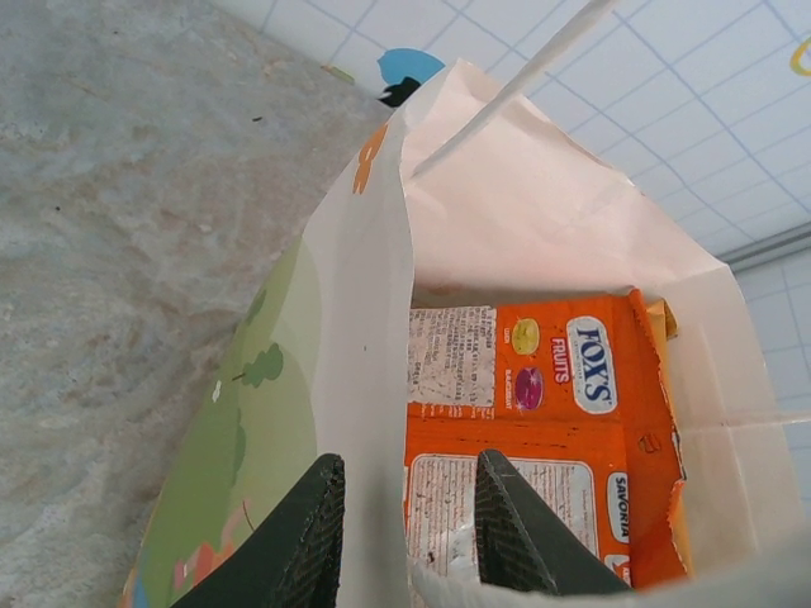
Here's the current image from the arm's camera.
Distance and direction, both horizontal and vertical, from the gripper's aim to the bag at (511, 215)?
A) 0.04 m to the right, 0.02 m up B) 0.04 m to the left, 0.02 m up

A

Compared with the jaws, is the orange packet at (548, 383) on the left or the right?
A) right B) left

A

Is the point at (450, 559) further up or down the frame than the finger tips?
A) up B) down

B

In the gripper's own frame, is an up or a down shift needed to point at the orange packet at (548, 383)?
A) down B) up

A

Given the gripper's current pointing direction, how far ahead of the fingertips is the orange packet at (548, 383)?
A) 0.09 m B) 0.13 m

A

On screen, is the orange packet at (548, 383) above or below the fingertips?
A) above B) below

A

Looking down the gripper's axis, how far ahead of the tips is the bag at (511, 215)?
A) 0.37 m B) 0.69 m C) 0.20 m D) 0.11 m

D

